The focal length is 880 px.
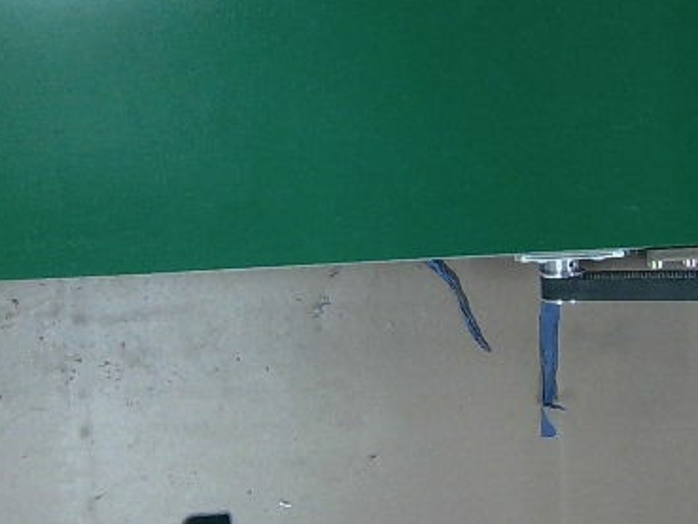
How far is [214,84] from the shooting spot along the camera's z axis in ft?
1.249

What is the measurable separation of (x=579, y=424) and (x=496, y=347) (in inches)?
2.35

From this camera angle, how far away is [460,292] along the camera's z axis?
45.2 cm

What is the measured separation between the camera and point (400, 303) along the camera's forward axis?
45.7cm

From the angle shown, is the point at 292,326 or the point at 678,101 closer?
the point at 678,101

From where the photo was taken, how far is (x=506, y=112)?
0.367 meters

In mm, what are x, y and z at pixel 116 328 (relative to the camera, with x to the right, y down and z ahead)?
(-121, 34, 476)

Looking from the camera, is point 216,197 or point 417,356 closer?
point 216,197

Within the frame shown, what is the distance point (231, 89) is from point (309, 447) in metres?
0.197

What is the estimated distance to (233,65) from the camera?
379 millimetres

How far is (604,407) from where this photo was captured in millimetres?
452

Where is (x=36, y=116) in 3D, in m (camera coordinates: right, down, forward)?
(-0.134, -0.063, 0.391)

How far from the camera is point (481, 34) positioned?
0.365 meters

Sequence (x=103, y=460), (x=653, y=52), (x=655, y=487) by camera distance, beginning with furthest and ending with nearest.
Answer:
(x=103, y=460) > (x=655, y=487) > (x=653, y=52)

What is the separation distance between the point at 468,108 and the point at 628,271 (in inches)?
4.04

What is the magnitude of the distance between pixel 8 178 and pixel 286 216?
0.401 feet

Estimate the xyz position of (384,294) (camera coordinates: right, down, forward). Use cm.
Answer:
(1.9, 1.7, 45.7)

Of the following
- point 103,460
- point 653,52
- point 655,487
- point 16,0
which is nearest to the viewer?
point 653,52

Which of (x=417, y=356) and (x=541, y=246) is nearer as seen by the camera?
(x=541, y=246)

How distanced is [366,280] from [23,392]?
19.1cm

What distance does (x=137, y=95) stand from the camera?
0.385 metres

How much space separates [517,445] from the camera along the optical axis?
1.508 feet

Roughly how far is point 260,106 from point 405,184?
0.071 metres
